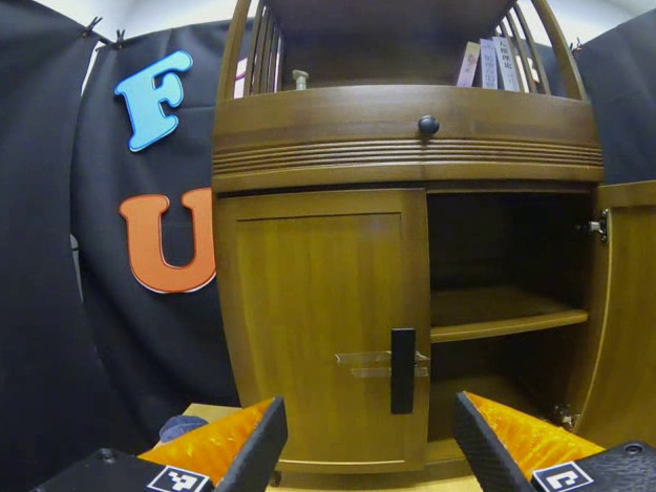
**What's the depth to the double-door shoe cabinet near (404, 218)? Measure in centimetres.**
38.9 centimetres

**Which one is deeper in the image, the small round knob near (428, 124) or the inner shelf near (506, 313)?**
The inner shelf

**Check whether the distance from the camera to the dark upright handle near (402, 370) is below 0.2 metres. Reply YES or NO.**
NO

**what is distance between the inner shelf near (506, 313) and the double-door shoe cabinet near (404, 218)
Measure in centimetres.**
24.6 centimetres

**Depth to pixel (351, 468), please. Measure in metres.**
0.433 metres

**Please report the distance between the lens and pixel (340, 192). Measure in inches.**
15.5 inches

